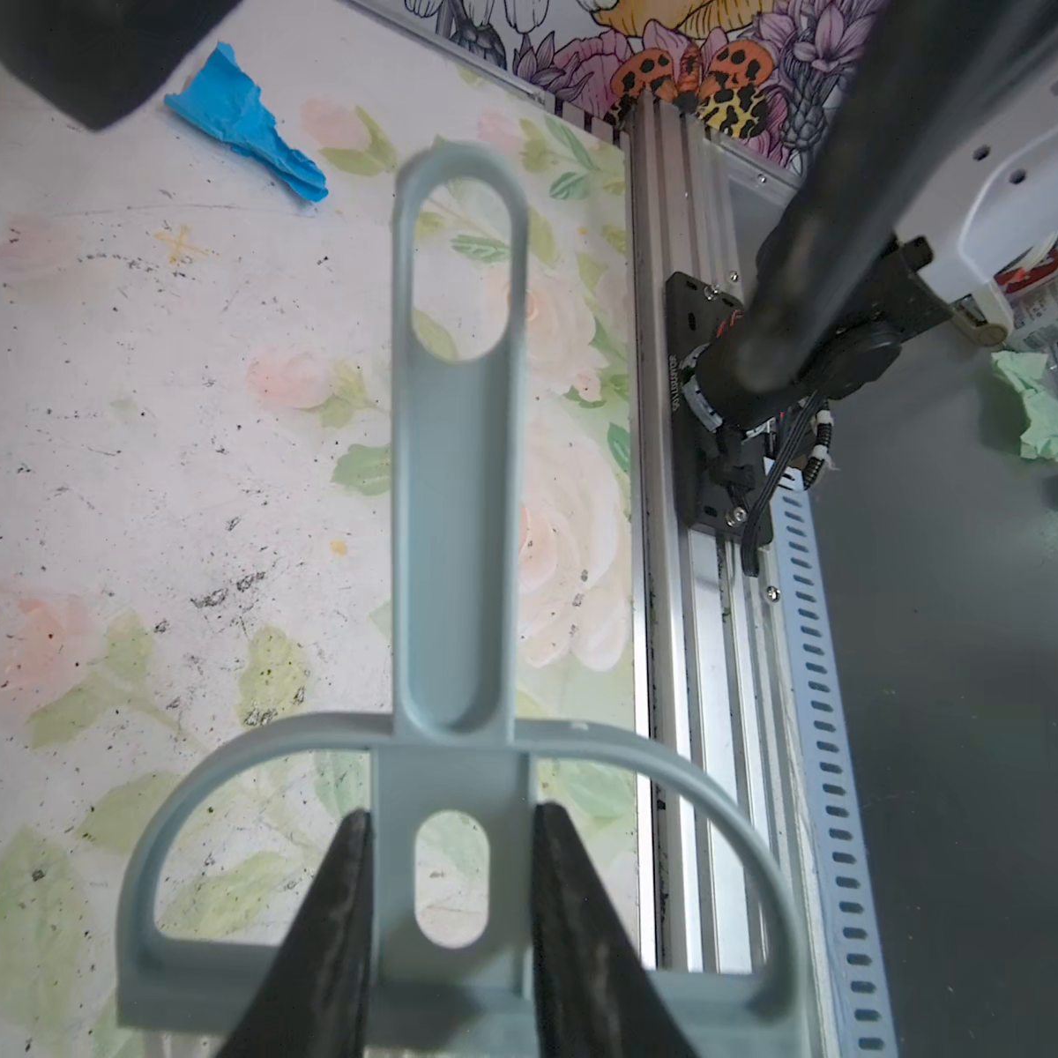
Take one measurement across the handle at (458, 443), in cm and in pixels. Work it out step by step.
Actual span ≈ 1.8 cm
Edges: (392, 443), (516, 443)
Span in pixels = 516 - 392 = 124 px
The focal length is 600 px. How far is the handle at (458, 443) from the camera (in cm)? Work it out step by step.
Depth = focal length × actual span / span in pixels = 600 × 1.8 / 124 = 8.7 cm
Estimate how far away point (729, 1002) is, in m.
0.09
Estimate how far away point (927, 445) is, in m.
0.51
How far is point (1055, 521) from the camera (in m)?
0.54
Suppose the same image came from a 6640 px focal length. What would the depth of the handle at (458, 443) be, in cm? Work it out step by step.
Depth = focal length × actual span / span in pixels = 6640 × 1.8 / 124 = 96.4 cm
